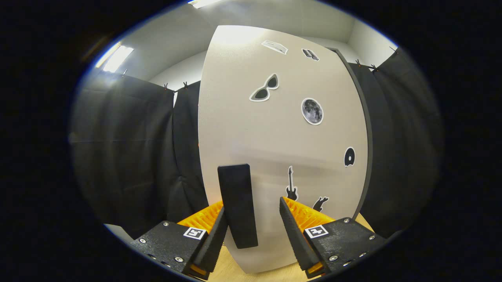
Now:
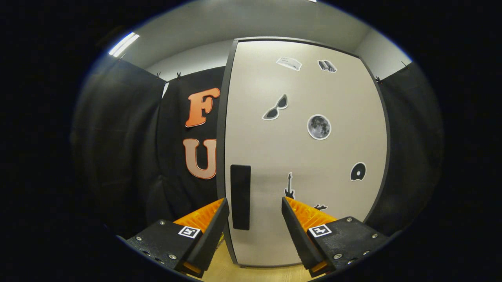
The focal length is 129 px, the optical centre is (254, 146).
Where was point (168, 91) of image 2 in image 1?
[178, 100]
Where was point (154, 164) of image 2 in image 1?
[173, 167]
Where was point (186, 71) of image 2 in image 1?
[192, 80]
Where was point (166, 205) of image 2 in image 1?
[186, 205]
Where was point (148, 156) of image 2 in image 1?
[167, 160]
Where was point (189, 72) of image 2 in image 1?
[195, 80]
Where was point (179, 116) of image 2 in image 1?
[191, 121]
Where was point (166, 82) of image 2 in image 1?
[175, 92]
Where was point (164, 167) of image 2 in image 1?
[182, 169]
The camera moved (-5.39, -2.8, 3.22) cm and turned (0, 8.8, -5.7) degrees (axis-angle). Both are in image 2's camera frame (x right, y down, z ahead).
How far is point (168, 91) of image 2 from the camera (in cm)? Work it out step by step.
In image 1: (178, 100)
Lens distortion: too large to triangulate
Depth ≈ 80.8 cm
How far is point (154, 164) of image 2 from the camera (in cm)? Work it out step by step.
In image 1: (173, 167)
Lens distortion: too large to triangulate
Depth ≈ 73.5 cm
